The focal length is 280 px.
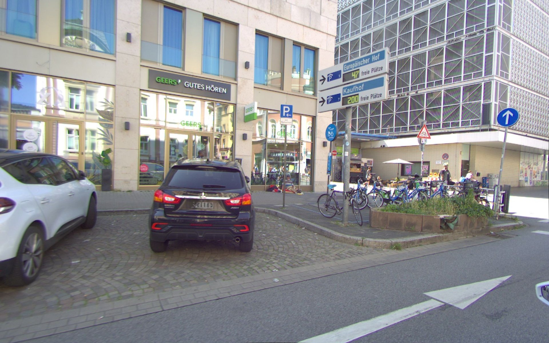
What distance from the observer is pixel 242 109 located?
13468mm

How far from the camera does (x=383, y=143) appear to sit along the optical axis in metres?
30.3

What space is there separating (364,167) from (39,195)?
29.1 metres

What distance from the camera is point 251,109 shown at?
41.9ft

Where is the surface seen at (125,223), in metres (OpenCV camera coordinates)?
(-3.59, 1.13, 6.71)

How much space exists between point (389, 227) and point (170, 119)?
3265 centimetres

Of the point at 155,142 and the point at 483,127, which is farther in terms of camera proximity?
the point at 155,142

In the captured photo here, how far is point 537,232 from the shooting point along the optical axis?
757 cm

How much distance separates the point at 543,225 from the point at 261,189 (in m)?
10.5

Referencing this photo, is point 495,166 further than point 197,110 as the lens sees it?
No

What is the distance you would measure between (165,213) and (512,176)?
36647mm

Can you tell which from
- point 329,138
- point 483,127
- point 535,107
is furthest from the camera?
point 535,107

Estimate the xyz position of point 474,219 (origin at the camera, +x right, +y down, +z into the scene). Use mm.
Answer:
(5350, 1183, 7605)

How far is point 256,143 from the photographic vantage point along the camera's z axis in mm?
47007

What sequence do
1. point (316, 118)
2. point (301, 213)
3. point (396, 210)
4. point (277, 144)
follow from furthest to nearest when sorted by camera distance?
point (277, 144) > point (316, 118) > point (301, 213) > point (396, 210)

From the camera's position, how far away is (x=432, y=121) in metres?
28.8

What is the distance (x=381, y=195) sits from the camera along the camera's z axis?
10.4 m

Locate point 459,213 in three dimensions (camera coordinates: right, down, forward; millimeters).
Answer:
(4668, 983, 7193)

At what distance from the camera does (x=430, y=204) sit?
778 centimetres

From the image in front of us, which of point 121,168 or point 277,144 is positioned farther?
point 277,144

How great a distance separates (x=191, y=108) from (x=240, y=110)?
24.6 metres

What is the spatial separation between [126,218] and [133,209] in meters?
0.83

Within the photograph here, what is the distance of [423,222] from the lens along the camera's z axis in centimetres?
693
